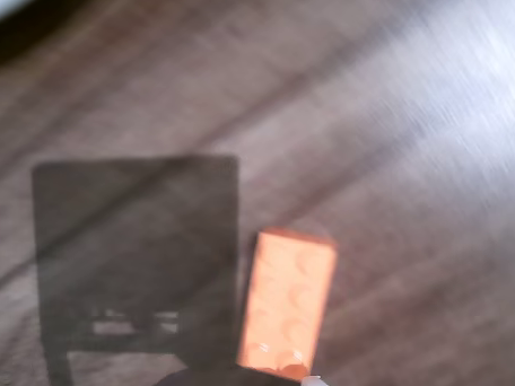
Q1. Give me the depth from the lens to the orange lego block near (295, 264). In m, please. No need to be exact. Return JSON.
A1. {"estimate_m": 0.08}

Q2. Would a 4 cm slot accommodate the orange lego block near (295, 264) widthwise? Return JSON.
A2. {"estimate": true}

